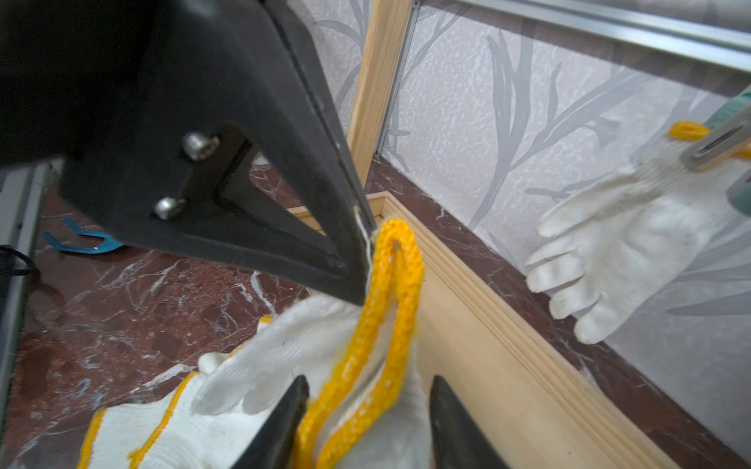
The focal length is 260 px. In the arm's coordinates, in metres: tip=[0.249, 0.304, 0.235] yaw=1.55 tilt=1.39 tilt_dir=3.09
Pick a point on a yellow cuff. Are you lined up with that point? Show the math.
Yellow cuff: pixel (390, 303)
Where the gripper would land, going straight down: (368, 386)
Offset right in the image ≈ -0.003 m
Offset up in the image ≈ 0.003 m
Image right, in the arm's axes = (cos(yaw), sin(yaw)) = (cos(1.55), sin(1.55)) = (0.021, 1.000)
Image up, in the arm's axes = (-sin(yaw), cos(yaw)) = (-1.000, 0.021)
Move = offset right × image right + offset up × image up = -0.003 × (0.021, 1.000) + 0.003 × (-1.000, 0.021) = (-0.003, -0.003) m
Target = tip + move = (0.249, 0.304) + (-0.003, -0.003) = (0.246, 0.301) m
Distance to move = √((-0.003)² + (-0.003)²) = 0.004 m
Lined up (within 0.02 m)? 0.004 < 0.02, so yes
